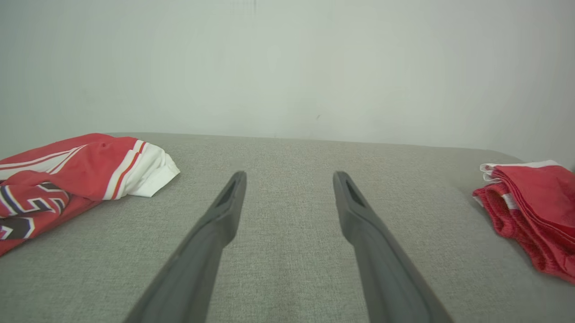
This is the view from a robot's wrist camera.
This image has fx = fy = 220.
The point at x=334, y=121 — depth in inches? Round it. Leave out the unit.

24

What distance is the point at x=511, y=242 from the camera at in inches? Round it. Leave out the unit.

10

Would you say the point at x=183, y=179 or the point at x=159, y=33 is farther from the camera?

point at x=159, y=33

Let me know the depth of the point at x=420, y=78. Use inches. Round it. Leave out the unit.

23

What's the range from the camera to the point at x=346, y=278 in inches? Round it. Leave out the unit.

7

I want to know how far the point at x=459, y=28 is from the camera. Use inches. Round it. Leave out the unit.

21

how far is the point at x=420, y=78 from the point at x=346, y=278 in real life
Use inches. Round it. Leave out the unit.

23

